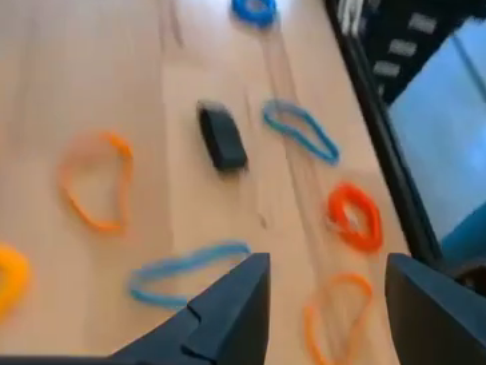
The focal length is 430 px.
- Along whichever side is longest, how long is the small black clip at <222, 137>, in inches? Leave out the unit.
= 2.2
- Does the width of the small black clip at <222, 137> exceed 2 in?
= no
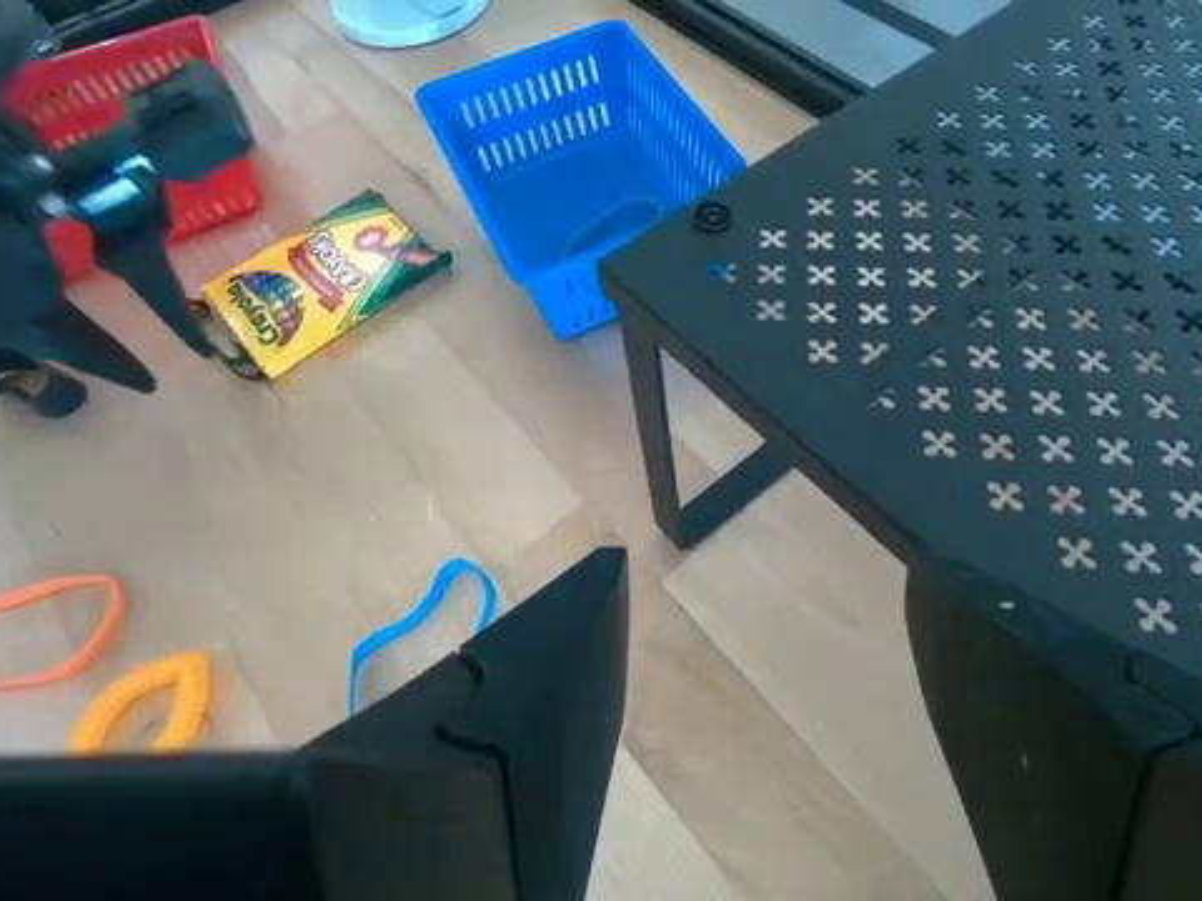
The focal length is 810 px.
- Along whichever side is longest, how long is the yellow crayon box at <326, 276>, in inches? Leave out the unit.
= 3.9
